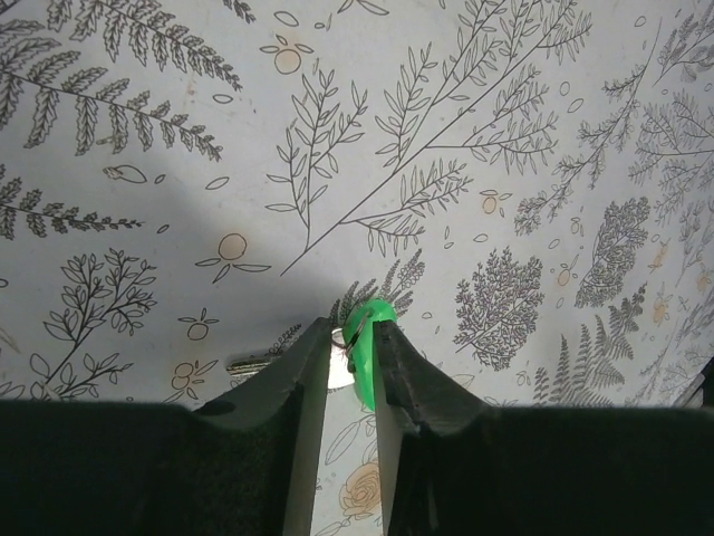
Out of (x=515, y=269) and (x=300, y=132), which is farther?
(x=515, y=269)

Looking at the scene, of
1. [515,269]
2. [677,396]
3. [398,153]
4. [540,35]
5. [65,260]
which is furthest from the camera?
[677,396]

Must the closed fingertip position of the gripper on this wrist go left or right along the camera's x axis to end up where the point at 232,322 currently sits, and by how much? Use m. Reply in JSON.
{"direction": "left", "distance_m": 0.036}

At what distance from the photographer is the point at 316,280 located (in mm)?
147

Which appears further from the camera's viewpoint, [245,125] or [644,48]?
[644,48]

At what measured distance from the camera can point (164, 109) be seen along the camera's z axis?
11.1 centimetres

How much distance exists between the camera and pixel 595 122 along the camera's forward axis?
20.2 centimetres

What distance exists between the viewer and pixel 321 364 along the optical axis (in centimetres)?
11.5

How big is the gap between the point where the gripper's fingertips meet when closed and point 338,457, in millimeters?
59

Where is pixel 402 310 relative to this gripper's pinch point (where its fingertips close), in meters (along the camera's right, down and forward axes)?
(0.020, -0.004, 0.021)

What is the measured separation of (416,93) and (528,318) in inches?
4.90

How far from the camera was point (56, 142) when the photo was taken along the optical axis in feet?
0.331

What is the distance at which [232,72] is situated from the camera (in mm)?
117

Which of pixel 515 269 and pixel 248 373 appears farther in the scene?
pixel 515 269

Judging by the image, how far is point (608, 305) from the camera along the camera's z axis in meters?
0.252

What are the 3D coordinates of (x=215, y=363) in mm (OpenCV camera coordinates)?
(-45, 28, 135)

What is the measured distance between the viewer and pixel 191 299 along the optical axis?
127mm

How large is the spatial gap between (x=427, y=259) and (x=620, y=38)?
14.1 cm

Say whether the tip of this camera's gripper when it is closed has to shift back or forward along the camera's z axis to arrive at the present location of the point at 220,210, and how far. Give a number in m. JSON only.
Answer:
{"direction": "back", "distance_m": 0.025}

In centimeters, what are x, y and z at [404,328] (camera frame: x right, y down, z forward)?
(1.8, 2.2, 17.3)

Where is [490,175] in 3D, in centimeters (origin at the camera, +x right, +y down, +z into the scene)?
(5.3, -4.0, 17.6)

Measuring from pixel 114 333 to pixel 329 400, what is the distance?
7.8cm

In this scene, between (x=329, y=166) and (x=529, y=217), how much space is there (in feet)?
0.339

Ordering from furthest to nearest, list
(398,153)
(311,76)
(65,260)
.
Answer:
1. (398,153)
2. (311,76)
3. (65,260)

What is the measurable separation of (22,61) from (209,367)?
0.090 metres

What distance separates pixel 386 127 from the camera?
0.146 metres

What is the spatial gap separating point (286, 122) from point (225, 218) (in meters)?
0.033
